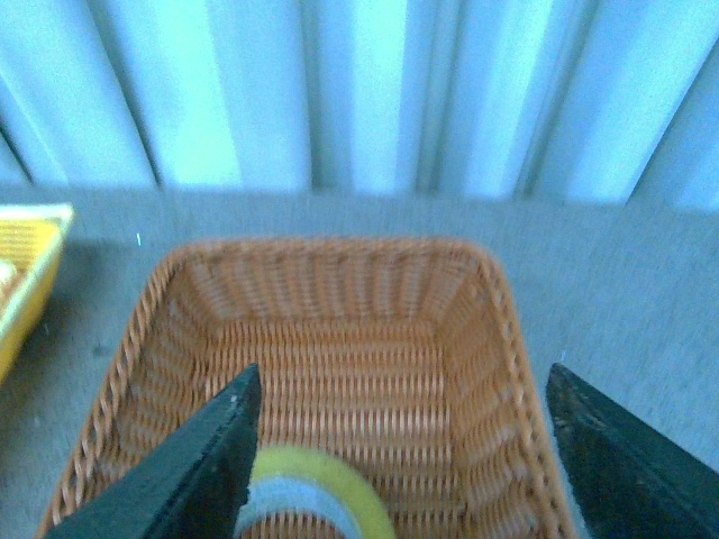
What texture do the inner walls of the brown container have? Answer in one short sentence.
They have a woven, ribbed texture.
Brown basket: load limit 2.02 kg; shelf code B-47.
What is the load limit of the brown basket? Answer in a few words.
2.02 kg
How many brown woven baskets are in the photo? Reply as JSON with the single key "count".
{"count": 1}
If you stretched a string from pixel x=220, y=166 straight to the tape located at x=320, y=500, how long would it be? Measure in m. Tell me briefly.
Roughly 0.324 meters in a straight line.
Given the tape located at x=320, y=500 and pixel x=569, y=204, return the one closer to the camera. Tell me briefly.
The tape located at x=320, y=500, I think.
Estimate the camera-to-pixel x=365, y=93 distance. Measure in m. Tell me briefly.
I'd estimate 0.409 meters.
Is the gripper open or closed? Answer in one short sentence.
The gripper is open.
